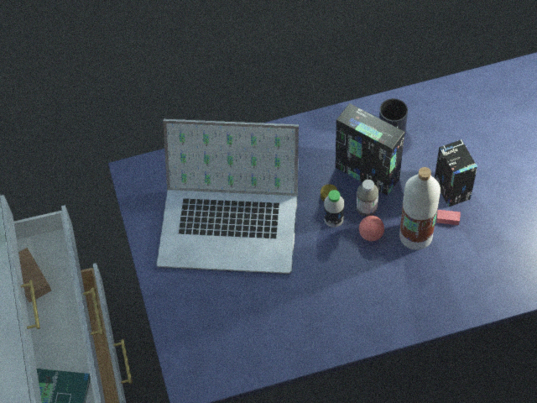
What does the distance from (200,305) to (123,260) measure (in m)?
1.04

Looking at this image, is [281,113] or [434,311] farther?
[281,113]

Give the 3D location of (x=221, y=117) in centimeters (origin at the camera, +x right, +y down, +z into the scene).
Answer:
(-17.2, -31.1, 430.8)

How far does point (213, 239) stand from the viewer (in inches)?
122.51

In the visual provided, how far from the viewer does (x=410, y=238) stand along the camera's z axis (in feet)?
9.98

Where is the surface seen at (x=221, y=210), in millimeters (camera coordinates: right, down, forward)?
(-128, 24, 3157)

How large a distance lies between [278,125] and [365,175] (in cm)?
29.0

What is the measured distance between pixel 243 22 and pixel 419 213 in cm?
183.2

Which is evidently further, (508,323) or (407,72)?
(407,72)

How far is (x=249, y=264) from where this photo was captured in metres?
3.07

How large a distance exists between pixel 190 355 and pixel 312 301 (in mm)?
343

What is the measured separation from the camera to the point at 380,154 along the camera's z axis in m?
3.03

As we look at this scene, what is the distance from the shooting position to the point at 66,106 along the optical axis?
4362 mm

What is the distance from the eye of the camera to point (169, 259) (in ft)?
10.13

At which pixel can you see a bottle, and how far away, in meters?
(334, 209), 3.055 meters

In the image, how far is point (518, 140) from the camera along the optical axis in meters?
3.25

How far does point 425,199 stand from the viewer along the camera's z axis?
9.449 feet

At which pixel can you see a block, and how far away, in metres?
(448, 217), 3.108 metres

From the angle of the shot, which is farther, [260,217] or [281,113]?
[281,113]
